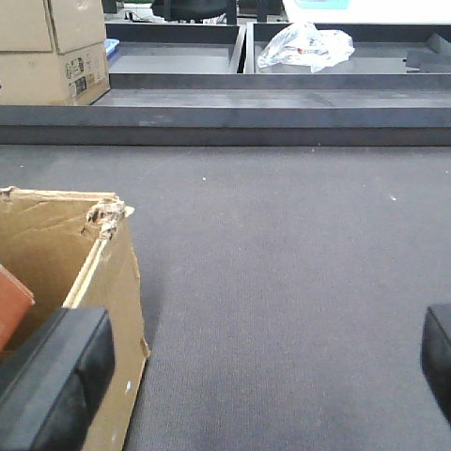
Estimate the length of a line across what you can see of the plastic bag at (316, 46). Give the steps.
Physical size ~ 28.7 cm
Edges: (267, 44), (354, 49)
Apparent size = sqrt((354 - 267)**2 + (49 - 44)**2) = 87 px
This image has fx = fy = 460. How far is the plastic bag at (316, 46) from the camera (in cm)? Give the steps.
Depth = focal length * physical size / apparent size = 460 * 28.7 / 87 = 151.7 cm
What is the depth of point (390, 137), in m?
0.865
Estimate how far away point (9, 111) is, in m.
0.819
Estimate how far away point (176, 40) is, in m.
1.620
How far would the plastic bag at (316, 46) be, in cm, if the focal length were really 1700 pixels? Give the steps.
Depth = focal length * physical size / apparent size = 1700 * 28.7 / 87 = 560.8 cm
